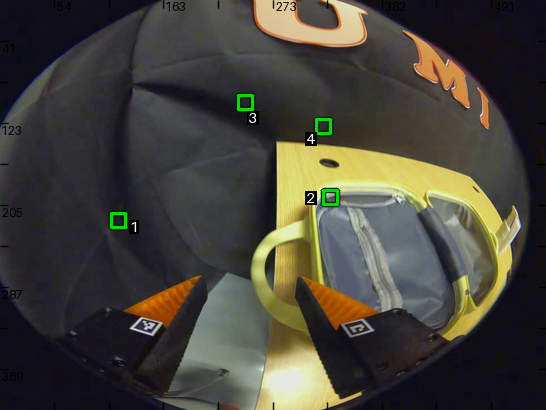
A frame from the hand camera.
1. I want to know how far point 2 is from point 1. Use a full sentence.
The segment joining point 2 and point 1 has a length of 0.515 m.
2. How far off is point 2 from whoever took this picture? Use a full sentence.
The camera is separated from point 2 by 0.282 m.
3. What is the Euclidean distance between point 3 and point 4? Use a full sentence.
A straight line from point 3 to point 4 would be 0.255 m long.
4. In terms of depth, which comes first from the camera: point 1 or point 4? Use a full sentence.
In the comparison between point 1 and point 4, the closer to the camera is point 1.
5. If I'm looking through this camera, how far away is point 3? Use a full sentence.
Point 3 has a depth from the camera of 0.446 m.
